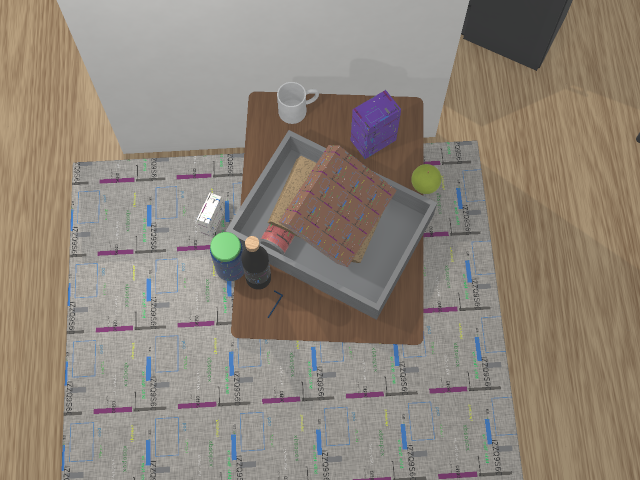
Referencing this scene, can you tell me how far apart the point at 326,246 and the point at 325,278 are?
8.3 cm

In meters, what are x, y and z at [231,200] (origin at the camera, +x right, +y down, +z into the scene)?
(-0.216, -0.096, 2.294)

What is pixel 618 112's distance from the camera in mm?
3148

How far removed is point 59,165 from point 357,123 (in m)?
1.264

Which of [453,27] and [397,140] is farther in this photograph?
[453,27]

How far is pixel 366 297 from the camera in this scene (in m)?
2.202

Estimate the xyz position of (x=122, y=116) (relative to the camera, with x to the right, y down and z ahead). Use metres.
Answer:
(-0.600, -0.375, 2.859)

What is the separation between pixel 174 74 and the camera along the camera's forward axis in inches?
104.48

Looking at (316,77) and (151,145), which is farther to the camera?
(151,145)

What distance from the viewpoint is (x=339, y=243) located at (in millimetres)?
2116

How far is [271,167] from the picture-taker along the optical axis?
224.6cm

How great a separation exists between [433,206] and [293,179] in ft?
1.114

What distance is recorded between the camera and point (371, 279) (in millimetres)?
2218

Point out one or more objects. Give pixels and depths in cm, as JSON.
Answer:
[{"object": "mug", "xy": [293, 102], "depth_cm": 238.6}]

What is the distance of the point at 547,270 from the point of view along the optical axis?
294.7cm

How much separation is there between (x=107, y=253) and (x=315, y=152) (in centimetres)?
55.4

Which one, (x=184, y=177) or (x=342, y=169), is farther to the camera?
(x=184, y=177)

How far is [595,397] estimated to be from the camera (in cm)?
280.4
